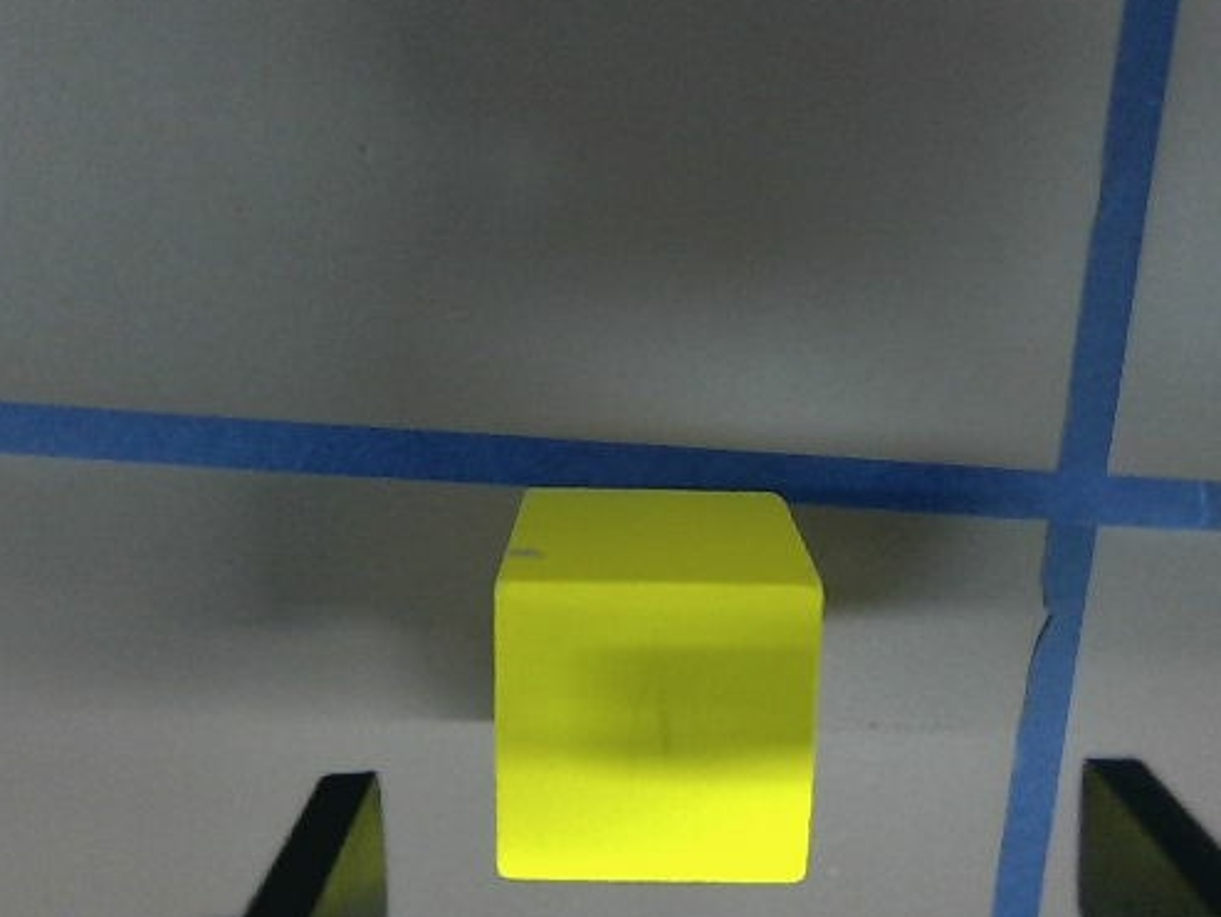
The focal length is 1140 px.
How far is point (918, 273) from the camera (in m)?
0.21
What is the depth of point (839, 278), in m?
0.21
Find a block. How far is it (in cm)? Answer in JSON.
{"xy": [658, 614], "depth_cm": 15.9}
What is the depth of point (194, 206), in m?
0.20
